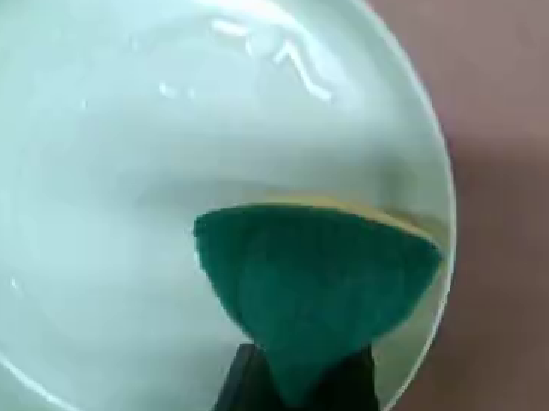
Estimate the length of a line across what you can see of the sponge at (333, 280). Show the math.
True size ≈ 3.8 cm
Edges: (281, 200), (373, 342)
Size in pixels = √((373 − 281)² + (342 − 200)²) = 169 px
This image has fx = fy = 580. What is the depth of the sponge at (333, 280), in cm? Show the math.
Depth = focal length × true size ÷ size in pixels = 580 × 3.8 ÷ 169 = 13.0 cm
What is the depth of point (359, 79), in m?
0.169
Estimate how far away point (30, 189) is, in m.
0.186
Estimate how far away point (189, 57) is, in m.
0.176
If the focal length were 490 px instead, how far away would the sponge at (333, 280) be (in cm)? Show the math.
Depth = focal length × true size ÷ size in pixels = 490 × 3.8 ÷ 169 = 11.0 cm
